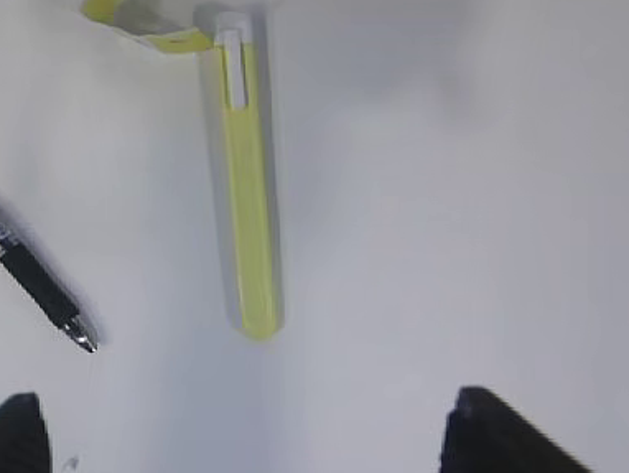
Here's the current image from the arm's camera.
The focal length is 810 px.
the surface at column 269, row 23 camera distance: 31.7 centimeters
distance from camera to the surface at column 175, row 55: 32.0 centimeters
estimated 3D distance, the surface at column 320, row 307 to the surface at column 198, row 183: 7.0 centimeters
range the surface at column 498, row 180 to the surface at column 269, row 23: 10.7 centimeters
